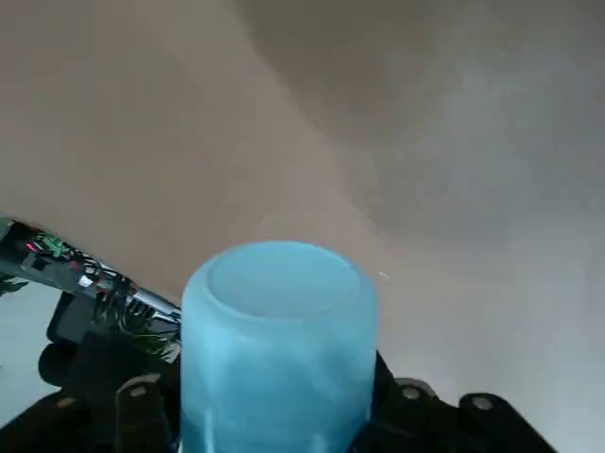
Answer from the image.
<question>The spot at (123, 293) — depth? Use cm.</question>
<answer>68.5 cm</answer>
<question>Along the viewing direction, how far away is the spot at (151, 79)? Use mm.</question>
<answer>183 mm</answer>
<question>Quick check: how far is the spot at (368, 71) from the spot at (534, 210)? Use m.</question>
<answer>0.112 m</answer>
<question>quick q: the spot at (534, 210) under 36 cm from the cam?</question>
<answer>yes</answer>
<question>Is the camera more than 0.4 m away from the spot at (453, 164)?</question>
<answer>no</answer>
